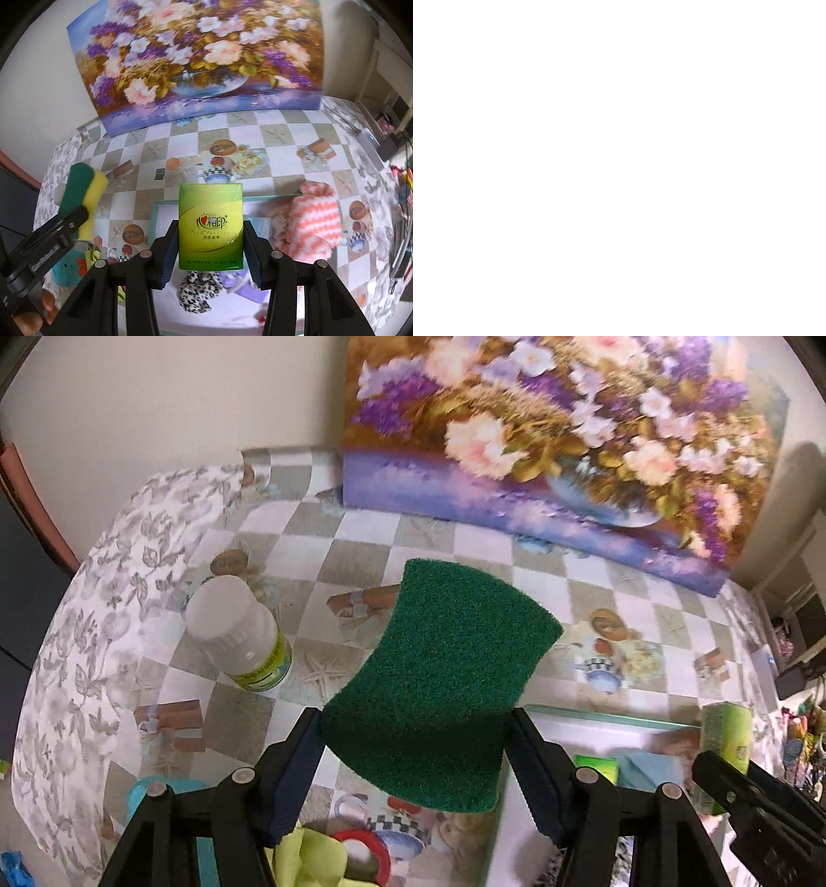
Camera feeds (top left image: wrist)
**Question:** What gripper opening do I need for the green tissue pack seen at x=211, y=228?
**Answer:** About 4.4 cm across.

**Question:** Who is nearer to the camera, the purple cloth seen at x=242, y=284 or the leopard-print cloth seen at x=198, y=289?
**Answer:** Pretty sure it's the leopard-print cloth.

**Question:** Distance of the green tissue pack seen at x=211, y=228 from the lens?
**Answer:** That's 10.3 cm.

